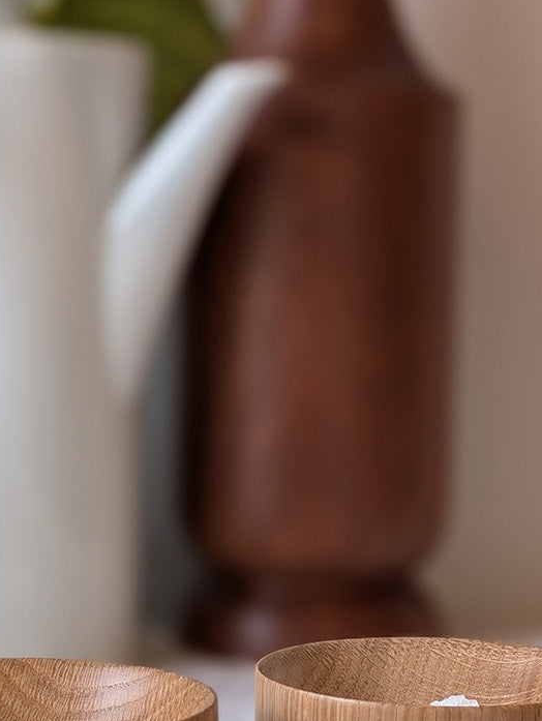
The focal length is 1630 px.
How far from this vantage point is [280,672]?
0.34 metres

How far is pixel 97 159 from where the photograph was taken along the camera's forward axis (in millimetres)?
671

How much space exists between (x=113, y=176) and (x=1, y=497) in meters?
0.14

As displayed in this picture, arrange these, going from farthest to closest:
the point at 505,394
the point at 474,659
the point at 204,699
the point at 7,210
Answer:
1. the point at 505,394
2. the point at 7,210
3. the point at 474,659
4. the point at 204,699

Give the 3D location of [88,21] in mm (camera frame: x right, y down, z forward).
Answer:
(-84, -155, 755)

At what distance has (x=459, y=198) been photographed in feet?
2.48

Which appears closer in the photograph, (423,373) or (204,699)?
(204,699)

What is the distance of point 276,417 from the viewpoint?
0.70 m

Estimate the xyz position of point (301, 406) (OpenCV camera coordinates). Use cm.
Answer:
(1, 2, 70)

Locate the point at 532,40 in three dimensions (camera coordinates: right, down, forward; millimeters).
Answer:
(129, -158, 836)

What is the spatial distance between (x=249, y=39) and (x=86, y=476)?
21 centimetres

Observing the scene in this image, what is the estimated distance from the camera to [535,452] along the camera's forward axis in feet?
2.78

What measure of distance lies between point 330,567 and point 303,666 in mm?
358

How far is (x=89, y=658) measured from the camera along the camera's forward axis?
0.68 m

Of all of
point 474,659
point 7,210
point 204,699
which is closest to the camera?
point 204,699

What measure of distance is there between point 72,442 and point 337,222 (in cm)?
15

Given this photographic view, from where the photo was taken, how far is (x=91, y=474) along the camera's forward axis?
68cm

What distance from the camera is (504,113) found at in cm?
84

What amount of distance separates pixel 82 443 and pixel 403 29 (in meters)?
0.24

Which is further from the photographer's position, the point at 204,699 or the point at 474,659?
the point at 474,659

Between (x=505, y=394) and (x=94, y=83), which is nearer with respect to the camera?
(x=94, y=83)

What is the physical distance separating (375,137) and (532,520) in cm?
25

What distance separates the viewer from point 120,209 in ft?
2.21
